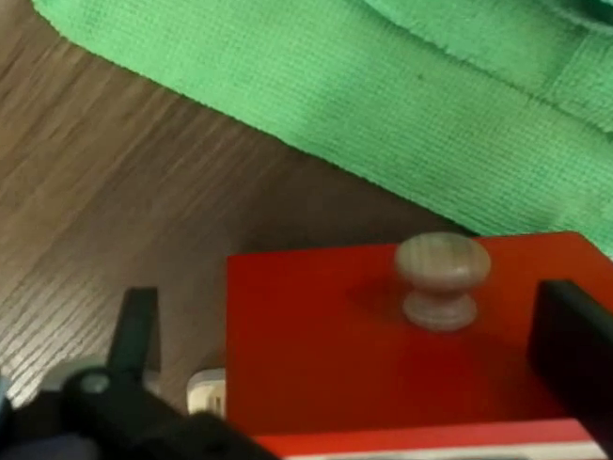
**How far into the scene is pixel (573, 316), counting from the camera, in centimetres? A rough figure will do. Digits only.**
15

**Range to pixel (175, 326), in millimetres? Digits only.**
253

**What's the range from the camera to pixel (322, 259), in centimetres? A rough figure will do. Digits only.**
22

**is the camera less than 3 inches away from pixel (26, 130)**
no

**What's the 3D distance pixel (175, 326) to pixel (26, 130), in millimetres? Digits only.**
88

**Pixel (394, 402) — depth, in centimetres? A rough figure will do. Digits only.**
16

